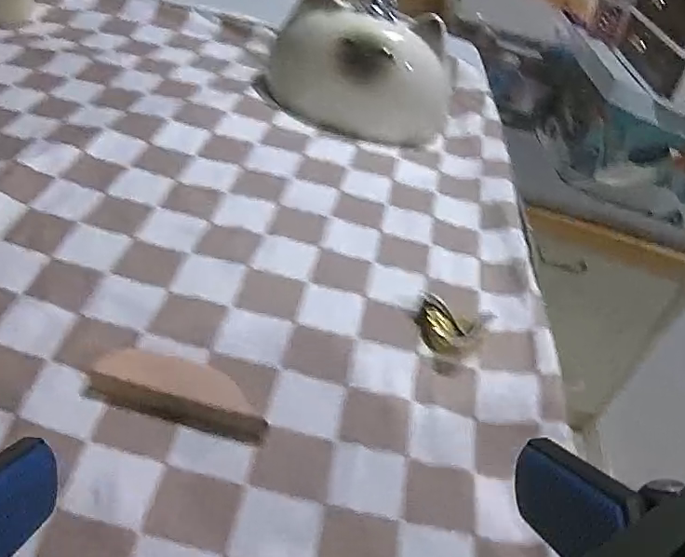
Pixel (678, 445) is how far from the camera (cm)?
About 112 centimeters

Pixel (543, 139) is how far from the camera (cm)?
About 127 centimeters

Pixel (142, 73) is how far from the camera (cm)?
About 61 centimeters

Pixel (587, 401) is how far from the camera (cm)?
About 141 centimeters

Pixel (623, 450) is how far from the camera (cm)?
About 130 centimeters

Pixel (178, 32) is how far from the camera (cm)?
About 70 centimeters

